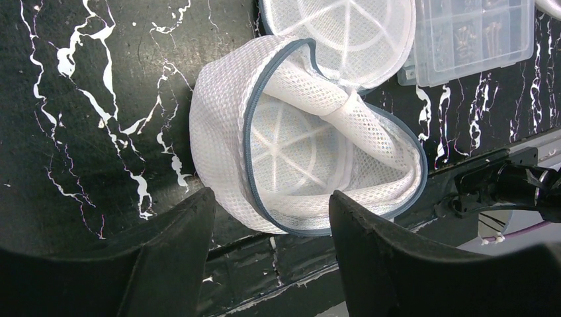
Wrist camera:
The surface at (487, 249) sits 47.4cm from the camera.
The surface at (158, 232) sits 8.7cm from the camera.
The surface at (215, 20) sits 24.9cm from the camera.
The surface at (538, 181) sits 38.8cm from the camera.
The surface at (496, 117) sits 43.5cm from the camera.
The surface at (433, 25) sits 29.8cm from the camera.
